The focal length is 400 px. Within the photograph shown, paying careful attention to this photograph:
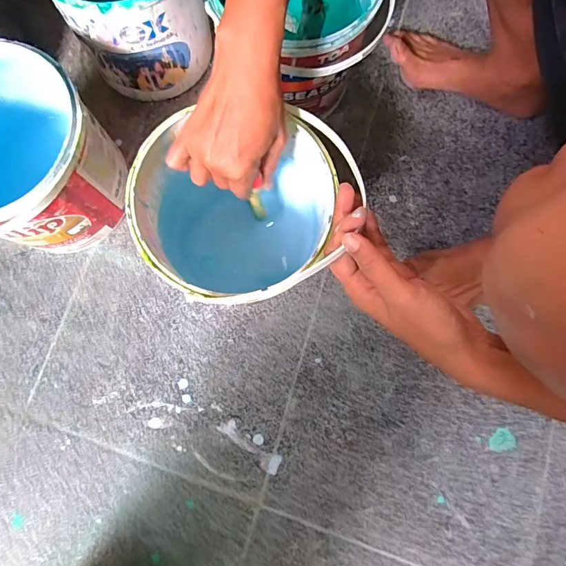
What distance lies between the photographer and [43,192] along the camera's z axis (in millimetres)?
333

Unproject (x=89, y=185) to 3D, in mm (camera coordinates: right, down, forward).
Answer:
(-207, -105, 404)

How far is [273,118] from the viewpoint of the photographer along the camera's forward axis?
11.72 inches

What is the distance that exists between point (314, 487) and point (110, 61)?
1.852ft

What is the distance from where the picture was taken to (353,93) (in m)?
0.552

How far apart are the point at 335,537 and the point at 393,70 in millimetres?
598

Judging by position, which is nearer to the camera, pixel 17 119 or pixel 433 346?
pixel 433 346

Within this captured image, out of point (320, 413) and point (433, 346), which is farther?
point (320, 413)

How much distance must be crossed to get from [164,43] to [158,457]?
1.610 ft

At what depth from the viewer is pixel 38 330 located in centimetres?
50.4

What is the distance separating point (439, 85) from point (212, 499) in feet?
1.964

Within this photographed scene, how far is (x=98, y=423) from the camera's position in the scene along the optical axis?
0.502 metres

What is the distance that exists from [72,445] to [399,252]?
471mm

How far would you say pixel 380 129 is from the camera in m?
0.556

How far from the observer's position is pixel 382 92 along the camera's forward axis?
1.822 ft

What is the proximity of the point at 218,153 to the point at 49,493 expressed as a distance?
45.3cm

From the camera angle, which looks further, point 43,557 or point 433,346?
point 43,557

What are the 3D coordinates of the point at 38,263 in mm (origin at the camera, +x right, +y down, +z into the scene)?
(-323, -29, 507)

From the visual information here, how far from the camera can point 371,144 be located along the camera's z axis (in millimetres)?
553

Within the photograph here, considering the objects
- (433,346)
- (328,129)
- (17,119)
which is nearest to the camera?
(433,346)

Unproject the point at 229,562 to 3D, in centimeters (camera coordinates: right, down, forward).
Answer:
(-6.3, 30.8, 49.8)

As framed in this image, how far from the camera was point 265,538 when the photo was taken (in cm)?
50.7

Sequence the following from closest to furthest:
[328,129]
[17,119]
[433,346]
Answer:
[433,346] → [328,129] → [17,119]
